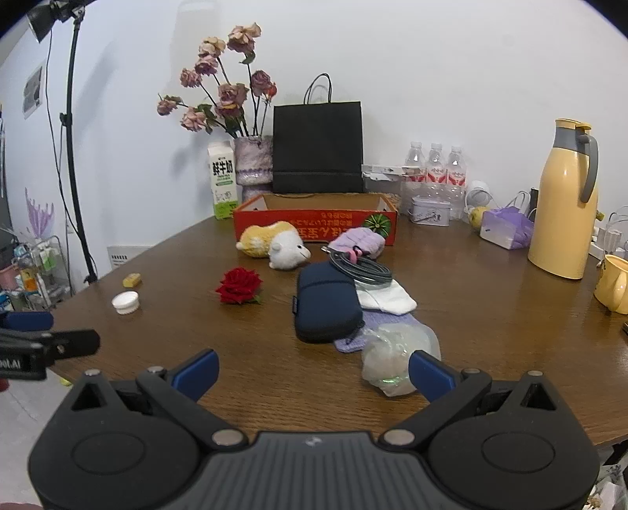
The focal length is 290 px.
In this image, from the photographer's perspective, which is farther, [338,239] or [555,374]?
[338,239]

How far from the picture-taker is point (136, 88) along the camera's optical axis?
836 millimetres

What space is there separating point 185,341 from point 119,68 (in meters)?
1.332

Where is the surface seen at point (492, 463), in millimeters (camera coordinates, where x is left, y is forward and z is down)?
(-35, 42, 36)

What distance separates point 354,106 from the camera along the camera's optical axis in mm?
654

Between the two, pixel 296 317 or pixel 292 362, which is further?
pixel 296 317

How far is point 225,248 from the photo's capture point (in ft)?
1.886

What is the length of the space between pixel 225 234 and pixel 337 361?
50.0 cm

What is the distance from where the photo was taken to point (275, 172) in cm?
78.6

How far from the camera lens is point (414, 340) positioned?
0.678 feet

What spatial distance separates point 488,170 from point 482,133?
12.1 centimetres

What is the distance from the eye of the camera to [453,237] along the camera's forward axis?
63.0cm

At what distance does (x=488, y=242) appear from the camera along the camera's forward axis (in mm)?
599

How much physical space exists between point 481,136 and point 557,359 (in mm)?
745

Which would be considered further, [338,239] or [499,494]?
[338,239]

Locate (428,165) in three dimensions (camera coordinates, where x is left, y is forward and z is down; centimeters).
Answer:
(-33.1, 76.2, -34.5)

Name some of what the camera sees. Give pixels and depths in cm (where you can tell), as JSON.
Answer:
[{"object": "purple pouch", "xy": [359, 241], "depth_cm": 46.7}, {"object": "red box", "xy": [314, 225], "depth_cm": 56.0}, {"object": "toy hamster", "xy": [274, 244], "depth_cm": 44.0}, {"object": "dark blue case", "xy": [325, 302], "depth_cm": 30.9}, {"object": "red rose", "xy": [239, 285], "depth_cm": 36.1}, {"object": "grey cable", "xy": [361, 269]}]

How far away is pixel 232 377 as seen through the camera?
0.821ft
